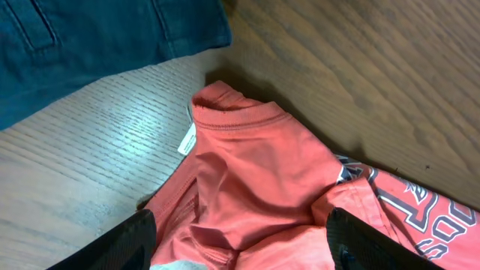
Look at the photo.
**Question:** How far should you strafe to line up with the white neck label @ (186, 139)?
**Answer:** left by 5.0 centimeters

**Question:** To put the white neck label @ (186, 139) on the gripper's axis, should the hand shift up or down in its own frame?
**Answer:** down

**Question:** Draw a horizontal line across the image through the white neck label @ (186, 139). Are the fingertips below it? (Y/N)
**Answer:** Y

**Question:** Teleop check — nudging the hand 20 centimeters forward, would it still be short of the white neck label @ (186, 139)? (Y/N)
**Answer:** N

